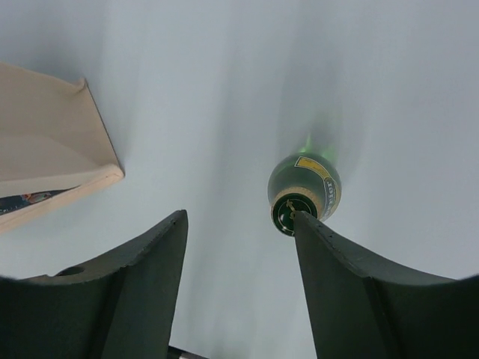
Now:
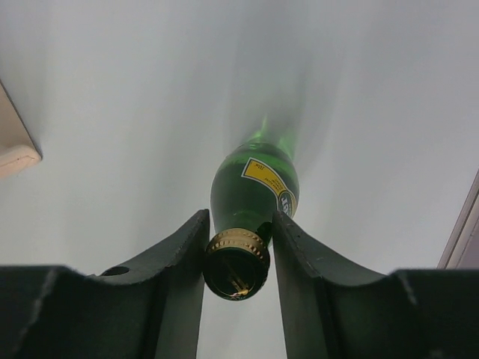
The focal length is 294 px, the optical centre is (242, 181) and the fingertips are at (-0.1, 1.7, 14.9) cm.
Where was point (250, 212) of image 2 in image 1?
[304, 184]
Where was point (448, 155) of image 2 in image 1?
out of view
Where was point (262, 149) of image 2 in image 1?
[308, 152]
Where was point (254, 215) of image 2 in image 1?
[306, 185]
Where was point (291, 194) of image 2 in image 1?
[335, 183]
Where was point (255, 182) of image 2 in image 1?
[305, 170]
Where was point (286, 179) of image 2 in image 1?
[330, 172]
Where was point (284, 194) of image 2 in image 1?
[329, 179]
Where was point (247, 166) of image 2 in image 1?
[298, 160]
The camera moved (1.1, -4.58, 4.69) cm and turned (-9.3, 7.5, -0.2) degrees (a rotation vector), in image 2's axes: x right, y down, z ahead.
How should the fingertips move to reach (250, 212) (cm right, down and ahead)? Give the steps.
Match in image 1: (304, 184)
Lens distortion: small
Corrected for the turn = (304, 184) rotated by (9.3, -7.5, 0.2) degrees = (265, 136)
Shift in y = 136 - 212 = -76 px
Pixels from centre = 136 - 181 = -45 px
Depth = (focal length * move down - pixels from centre * move ahead) / shift = (294 * (-4.58) - (-45) * 4.69) / (-76) = (-1346.52 - (-211.05)) / (-76) = -1135.47 / (-76) = 14.9 cm
Right of the camera = (x - centre x) * depth / focal length = (250 - 242) * 14.9 / 294 = 0.4 cm
Down from the camera = (y - centre y) * depth / focal length = (212 - 181) * 14.9 / 294 = 1.6 cm
Offset = (right, down, depth) - fingertips = (0.4, 1.6, 14.9) - (-0.1, 1.7, 14.9) = (0.5, -0.1, 0.0) cm
Would the fingertips close on that exact spot? yes
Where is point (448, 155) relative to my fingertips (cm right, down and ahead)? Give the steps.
Match in image 1: out of view, so can't triangulate
Depth ≈ 27.6 cm
Right of the camera ≈ 19.6 cm
Down from the camera ≈ -2.4 cm
Offset = (right, down, depth) - fingertips = (19.6, -2.4, 27.6) - (-0.1, 1.7, 14.9) = (19.7, -4.1, 12.7) cm
Would the fingertips close on that exact spot? no
